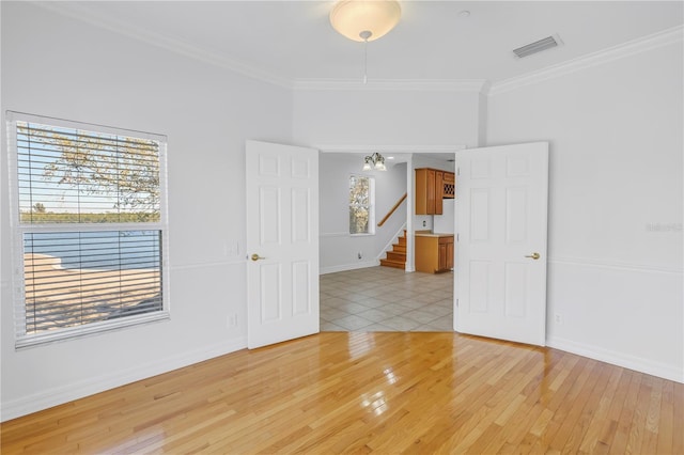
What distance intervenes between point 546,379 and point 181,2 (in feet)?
13.0

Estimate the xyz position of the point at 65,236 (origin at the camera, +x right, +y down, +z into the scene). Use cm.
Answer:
(-198, 7, 240)

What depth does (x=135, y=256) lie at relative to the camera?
2.73 metres

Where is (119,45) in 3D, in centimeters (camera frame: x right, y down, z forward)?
(-173, -142, 260)

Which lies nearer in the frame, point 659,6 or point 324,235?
point 659,6

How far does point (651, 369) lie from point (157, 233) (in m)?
4.33

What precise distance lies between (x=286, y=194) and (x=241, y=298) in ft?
3.75

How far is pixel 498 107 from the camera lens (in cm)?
376

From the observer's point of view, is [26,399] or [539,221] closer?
[26,399]

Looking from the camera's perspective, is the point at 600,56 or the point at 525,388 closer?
the point at 525,388

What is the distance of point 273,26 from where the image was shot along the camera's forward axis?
2.62m

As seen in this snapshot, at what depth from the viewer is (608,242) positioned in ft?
9.98

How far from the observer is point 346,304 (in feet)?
16.2

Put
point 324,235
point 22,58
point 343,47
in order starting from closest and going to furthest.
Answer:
point 22,58
point 343,47
point 324,235

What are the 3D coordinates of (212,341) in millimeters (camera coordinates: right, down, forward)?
(-1221, 1071, 3145)

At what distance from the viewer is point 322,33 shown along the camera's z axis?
2.72 m

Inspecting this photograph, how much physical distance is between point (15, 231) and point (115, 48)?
1517mm

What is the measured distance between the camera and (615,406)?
2.33 m

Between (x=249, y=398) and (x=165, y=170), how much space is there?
1974mm

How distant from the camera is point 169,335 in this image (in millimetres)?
2889

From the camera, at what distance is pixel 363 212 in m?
8.32

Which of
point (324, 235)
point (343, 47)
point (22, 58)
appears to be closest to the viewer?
point (22, 58)

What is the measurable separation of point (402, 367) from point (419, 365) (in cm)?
16
